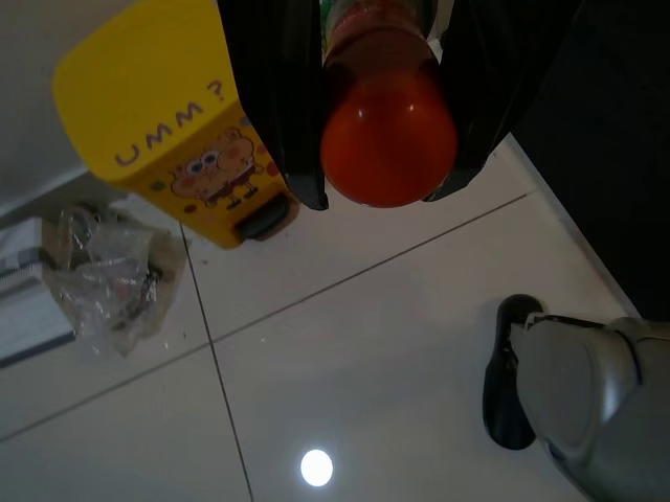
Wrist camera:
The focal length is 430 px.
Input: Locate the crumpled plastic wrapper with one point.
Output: (105, 277)
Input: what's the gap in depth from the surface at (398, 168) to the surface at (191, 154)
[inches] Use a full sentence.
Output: Behind the surface at (398, 168), at a greater camera distance, sits the surface at (191, 154), by 12.0 inches.
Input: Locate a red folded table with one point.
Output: I don't see the red folded table anywhere in the frame.
